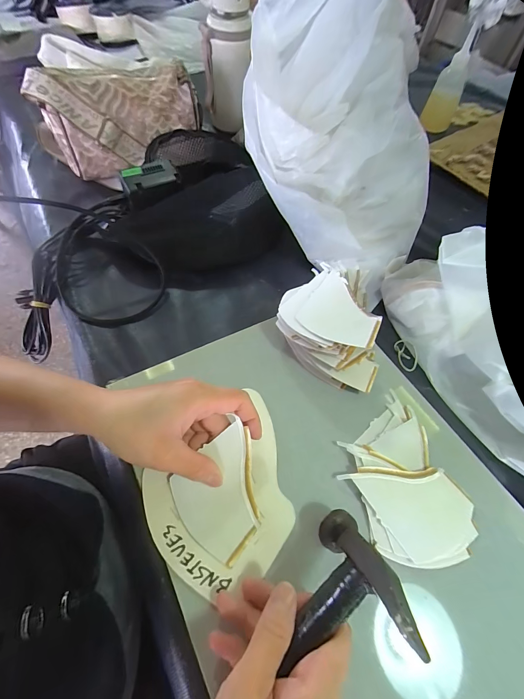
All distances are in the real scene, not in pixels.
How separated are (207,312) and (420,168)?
1.160 ft

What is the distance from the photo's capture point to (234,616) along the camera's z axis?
7.97 inches

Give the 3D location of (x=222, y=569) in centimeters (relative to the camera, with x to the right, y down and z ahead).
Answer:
(-3.0, 16.7, 22.6)

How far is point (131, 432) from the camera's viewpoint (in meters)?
0.212

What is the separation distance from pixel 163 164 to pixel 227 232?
0.126 m

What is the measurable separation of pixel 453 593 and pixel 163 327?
0.377 metres

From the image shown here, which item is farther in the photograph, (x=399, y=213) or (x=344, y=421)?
(x=399, y=213)

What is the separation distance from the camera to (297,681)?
16.0 centimetres

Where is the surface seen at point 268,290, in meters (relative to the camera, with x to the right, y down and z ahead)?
(0.010, -0.083, 0.413)

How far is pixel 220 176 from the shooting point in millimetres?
401

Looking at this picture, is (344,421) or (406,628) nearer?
(406,628)

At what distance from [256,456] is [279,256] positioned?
28.2cm

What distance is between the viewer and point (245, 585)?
0.218 meters

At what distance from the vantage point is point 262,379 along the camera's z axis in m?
0.315

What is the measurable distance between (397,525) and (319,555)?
6.9 cm

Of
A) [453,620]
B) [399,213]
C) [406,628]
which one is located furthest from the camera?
[399,213]

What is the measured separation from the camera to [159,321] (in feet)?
1.228

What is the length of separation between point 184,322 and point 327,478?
24.5 centimetres

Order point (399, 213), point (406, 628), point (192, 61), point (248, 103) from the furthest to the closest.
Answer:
point (192, 61), point (399, 213), point (248, 103), point (406, 628)

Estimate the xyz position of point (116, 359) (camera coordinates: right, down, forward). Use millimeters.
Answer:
(-165, 12, 337)

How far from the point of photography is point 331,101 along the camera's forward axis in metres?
0.360

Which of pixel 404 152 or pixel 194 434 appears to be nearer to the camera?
pixel 194 434

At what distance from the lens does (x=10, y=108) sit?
628 mm
